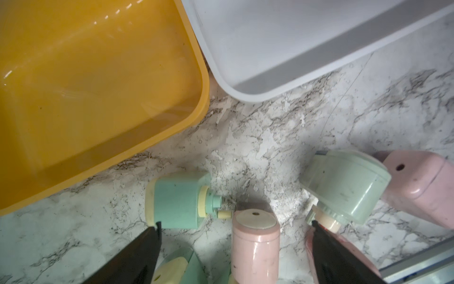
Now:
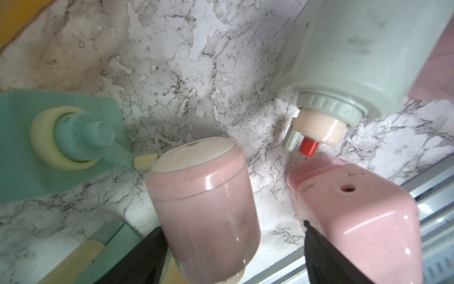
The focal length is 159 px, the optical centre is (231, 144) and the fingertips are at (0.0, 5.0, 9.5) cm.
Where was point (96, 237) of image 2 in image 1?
[183, 255]
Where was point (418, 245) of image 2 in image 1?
out of view
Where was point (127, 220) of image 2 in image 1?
[194, 248]
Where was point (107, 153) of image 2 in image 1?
[215, 210]
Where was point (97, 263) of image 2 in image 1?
[186, 273]
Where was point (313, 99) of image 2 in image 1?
[325, 208]
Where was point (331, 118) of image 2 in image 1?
[333, 219]
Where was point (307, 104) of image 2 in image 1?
[322, 209]
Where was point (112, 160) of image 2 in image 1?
[213, 213]
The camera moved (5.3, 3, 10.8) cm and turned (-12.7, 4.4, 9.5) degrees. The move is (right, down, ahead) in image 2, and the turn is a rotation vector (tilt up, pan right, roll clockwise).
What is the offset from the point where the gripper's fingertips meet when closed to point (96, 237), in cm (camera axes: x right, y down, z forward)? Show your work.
Same point in image 1: (183, 255)
Lens distortion: small
Corrected for the turn = (183, 255) rotated by (12.7, -4.4, -9.5) degrees = (191, 217)
Parallax in x = 191 - 96 = 95 px
Pixels from centre = 191 - 231 = -40 px
Depth = (focal length * move right - pixels from centre * move ahead) / parallax = (159 * 5.3 - (-40) * 10.8) / 95 = (842.7 - (-432)) / 95 = 1274.7 / 95 = 13.4 cm
Right of the camera ~ -11.4 cm
Down from the camera ~ 7.3 cm
Offset = (right, down, depth) - fingertips = (-11.4, 7.3, 13.4) - (0.0, 5.0, 9.5) = (-11.4, 2.3, 3.9) cm
If I closed now, would that point be between the fingertips? no
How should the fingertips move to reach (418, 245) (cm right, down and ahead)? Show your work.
Same point in image 1: out of view, so can't triangulate
Estimated depth ~ 8.8 cm
Right of the camera ~ 10.4 cm
Down from the camera ~ 5.3 cm
Offset = (right, down, depth) - fingertips = (10.4, 5.3, 8.8) - (0.0, 5.0, 9.5) = (10.4, 0.3, -0.7) cm
If I closed now, would that point be between the fingertips? no
